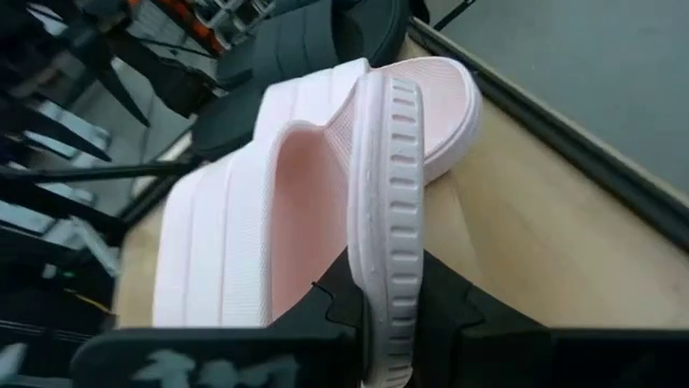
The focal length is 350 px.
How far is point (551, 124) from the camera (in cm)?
31.7
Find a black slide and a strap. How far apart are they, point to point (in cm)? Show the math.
Black slide: pixel (321, 36), depth: about 27.8 cm
Strap: pixel (295, 53), depth: about 28.1 cm
Offset in the image plane: about 2.5 cm
Depth offset = 28.1 - 27.8 = 0.3 cm
Total distance = sqrt(offset in the image plane^2 + depth offset^2) = sqrt(2.5^2 + 0.3^2) = 2.5 cm
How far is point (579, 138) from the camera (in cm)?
29.5
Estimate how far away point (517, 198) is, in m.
0.316
